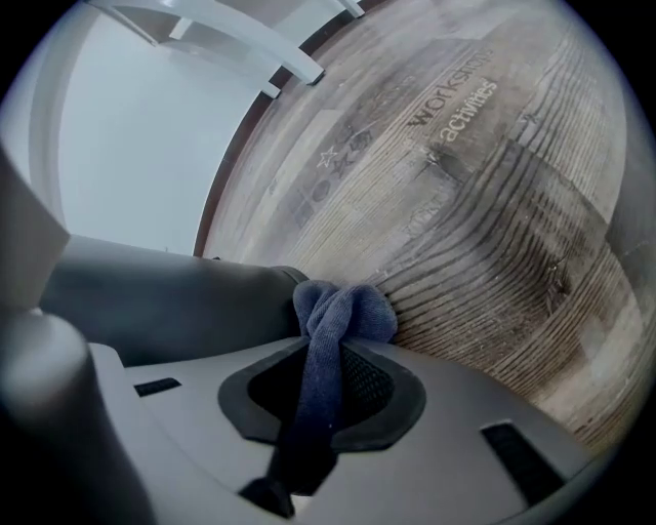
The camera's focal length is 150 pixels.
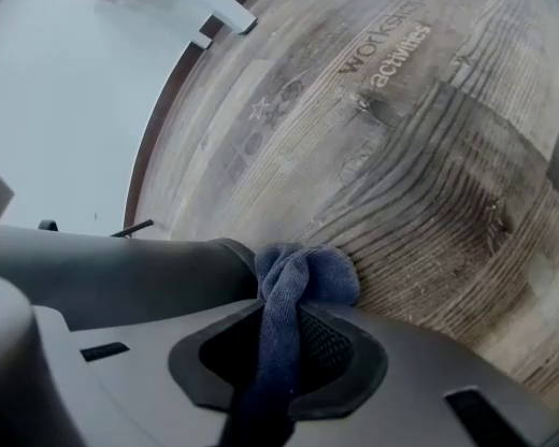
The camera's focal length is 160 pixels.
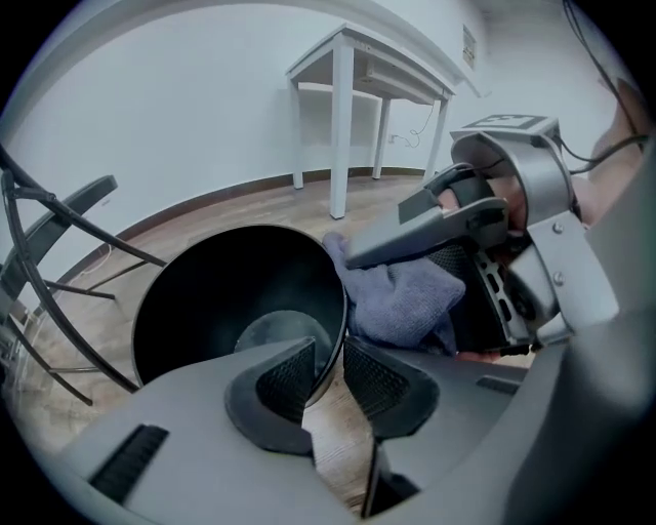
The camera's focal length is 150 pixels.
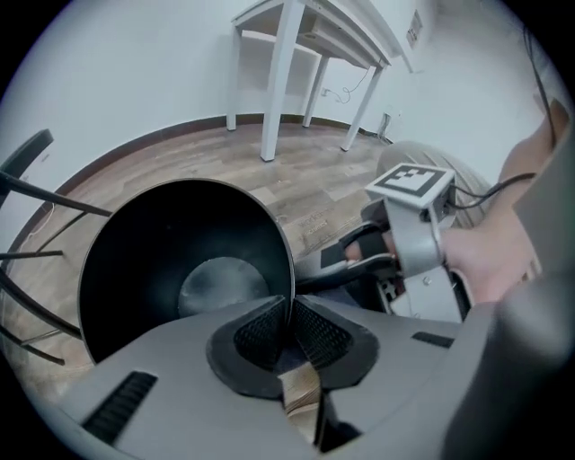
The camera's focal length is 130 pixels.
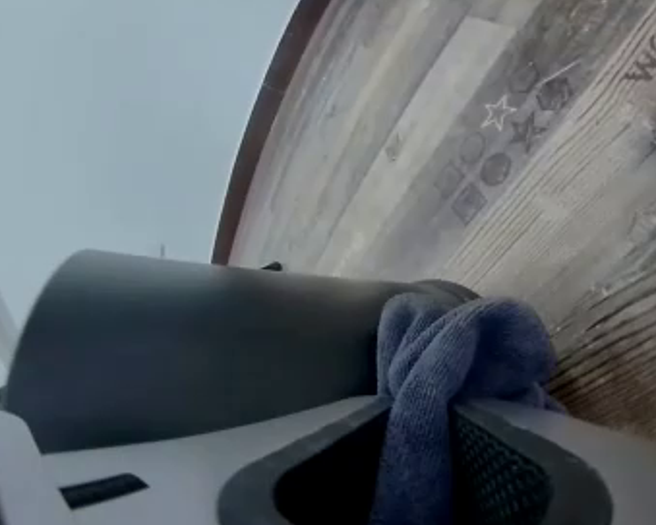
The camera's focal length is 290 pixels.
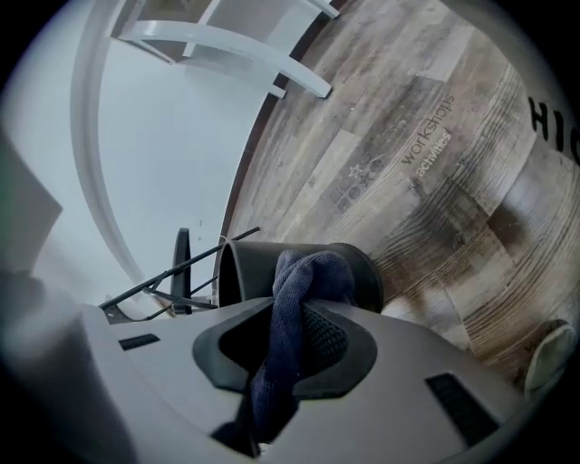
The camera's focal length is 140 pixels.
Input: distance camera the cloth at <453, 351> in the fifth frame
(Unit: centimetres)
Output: Approx. 9.2cm
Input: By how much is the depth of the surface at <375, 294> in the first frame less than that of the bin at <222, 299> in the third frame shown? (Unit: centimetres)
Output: 5.1cm
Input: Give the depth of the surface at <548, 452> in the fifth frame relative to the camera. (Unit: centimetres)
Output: Approx. 5.0cm
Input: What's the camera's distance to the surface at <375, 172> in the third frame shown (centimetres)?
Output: Approx. 125.8cm
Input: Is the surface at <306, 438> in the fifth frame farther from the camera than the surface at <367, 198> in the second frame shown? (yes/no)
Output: No
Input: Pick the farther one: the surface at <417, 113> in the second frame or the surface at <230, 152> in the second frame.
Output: The surface at <230, 152> in the second frame
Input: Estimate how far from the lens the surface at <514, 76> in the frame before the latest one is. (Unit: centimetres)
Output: Approx. 18.9cm
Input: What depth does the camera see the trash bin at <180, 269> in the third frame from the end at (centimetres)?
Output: Approx. 15.0cm
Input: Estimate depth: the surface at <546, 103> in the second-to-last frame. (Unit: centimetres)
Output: Approx. 16.1cm
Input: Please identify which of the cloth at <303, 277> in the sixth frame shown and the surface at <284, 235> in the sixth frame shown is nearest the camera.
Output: The cloth at <303, 277> in the sixth frame shown
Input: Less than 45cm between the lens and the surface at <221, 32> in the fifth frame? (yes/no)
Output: No
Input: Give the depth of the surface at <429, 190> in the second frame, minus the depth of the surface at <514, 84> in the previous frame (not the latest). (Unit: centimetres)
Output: -11.4cm
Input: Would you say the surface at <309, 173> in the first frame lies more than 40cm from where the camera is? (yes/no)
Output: No
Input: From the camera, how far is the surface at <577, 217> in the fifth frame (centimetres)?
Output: Approx. 13.9cm
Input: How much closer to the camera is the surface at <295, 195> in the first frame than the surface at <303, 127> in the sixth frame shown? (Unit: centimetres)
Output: 26.3cm
